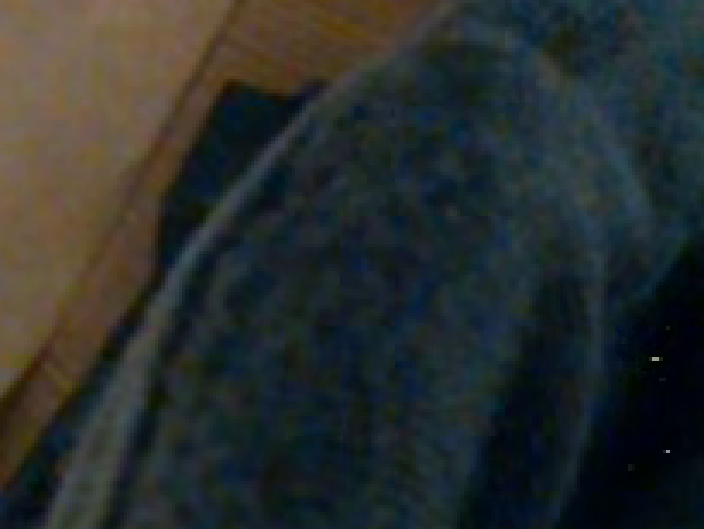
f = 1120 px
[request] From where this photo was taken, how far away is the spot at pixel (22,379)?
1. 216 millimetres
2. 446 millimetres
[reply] 2.
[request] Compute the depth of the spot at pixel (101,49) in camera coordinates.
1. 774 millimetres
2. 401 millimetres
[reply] 2.
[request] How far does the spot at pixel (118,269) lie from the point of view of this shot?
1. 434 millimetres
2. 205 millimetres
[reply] 1.
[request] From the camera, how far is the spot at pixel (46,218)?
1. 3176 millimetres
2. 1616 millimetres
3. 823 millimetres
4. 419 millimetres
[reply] 4.
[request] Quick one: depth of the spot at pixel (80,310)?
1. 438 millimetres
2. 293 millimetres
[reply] 1.
